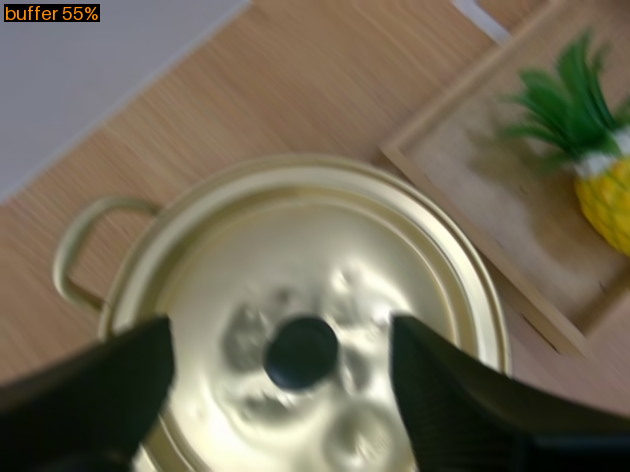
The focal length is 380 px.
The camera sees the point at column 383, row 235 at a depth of 0.171 m.
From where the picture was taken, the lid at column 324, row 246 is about 0.170 m away.
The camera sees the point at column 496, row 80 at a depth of 0.248 m.
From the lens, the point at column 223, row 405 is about 0.157 m away.
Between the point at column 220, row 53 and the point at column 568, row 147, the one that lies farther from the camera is the point at column 220, row 53.
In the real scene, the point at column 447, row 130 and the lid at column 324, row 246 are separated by 0.129 m, point to point.
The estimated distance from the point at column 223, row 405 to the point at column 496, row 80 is 0.248 m.
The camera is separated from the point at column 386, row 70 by 0.261 m.
